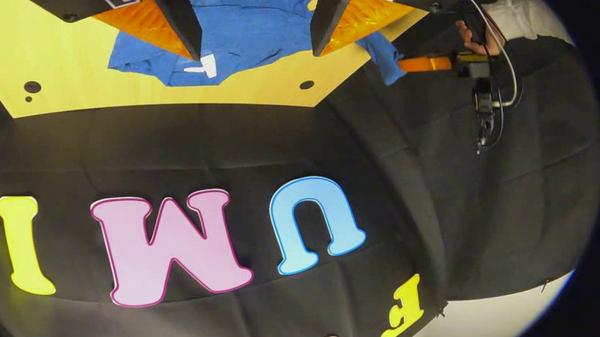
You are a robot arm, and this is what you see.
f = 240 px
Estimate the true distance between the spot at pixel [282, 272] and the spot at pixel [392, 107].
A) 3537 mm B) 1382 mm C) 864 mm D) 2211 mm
C

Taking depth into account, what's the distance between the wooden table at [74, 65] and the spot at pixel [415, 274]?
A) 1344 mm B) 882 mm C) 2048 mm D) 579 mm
A

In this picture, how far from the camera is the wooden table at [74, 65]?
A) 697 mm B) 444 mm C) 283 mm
C

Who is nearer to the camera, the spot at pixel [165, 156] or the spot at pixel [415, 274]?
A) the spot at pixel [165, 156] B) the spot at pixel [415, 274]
A

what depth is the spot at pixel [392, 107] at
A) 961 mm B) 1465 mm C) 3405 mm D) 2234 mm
A

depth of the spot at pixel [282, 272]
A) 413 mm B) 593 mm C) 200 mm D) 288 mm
B

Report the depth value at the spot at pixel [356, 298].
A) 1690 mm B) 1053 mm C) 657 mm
C

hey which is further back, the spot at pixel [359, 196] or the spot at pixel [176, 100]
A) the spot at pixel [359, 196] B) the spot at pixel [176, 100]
A

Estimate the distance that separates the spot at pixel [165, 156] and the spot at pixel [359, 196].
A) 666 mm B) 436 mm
A

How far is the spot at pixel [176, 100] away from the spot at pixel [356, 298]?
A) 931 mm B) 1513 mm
A

